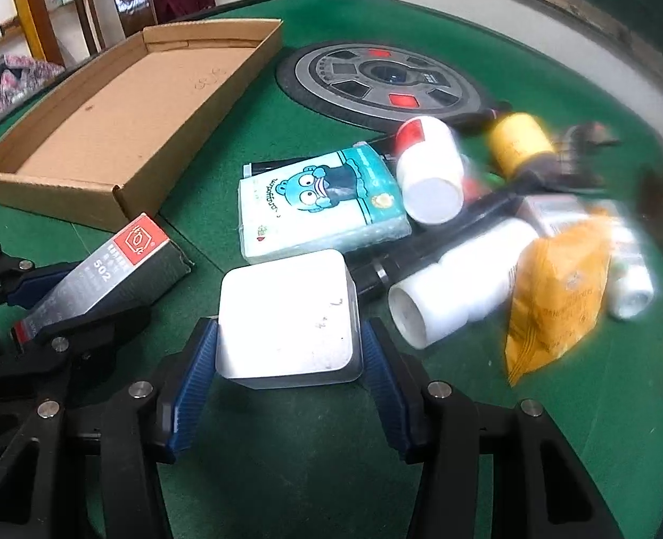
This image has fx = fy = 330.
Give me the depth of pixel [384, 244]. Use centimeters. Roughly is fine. 14 centimeters
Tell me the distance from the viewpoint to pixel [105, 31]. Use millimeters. 1072 millimeters
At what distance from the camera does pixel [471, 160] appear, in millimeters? 229 millimeters
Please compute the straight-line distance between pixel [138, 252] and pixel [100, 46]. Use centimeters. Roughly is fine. 190 centimeters
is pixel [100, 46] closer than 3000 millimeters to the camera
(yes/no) yes
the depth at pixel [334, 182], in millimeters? 142 millimeters
